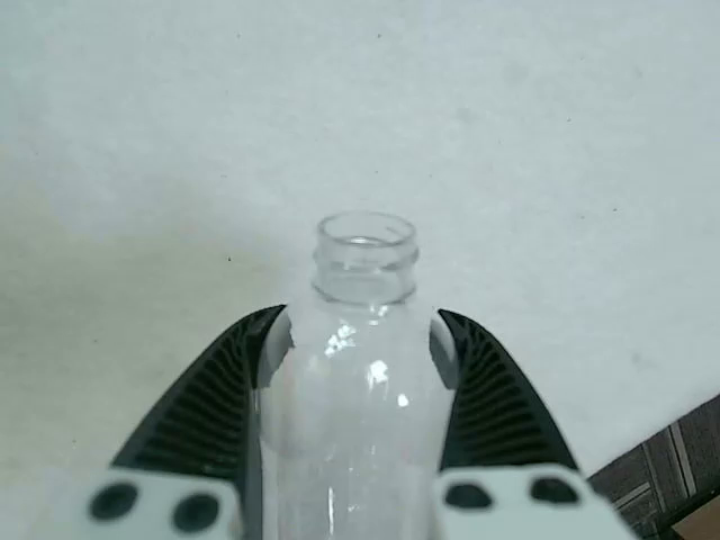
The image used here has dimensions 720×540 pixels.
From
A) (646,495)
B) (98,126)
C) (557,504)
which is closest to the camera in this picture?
(557,504)

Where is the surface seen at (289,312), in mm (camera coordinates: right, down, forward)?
(-21, 11, 133)

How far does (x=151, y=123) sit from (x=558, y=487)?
0.142 meters

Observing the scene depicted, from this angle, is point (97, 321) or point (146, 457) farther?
point (97, 321)

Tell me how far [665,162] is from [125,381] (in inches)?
8.16

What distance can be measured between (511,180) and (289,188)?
7.8 cm

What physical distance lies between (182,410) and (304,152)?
0.095m

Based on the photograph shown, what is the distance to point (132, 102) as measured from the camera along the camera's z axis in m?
0.149

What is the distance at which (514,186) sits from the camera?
0.181 meters

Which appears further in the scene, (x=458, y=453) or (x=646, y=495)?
(x=646, y=495)

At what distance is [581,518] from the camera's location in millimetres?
72

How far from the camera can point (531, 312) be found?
0.627 ft

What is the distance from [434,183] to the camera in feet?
0.572

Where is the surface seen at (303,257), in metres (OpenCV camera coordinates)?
(-0.022, -0.004, 0.168)

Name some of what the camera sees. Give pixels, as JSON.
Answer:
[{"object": "uncapped clear bottle", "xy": [360, 394]}]

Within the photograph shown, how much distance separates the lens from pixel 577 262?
19.2 centimetres

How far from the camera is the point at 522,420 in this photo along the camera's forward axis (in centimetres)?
9.2

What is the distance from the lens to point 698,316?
0.686ft
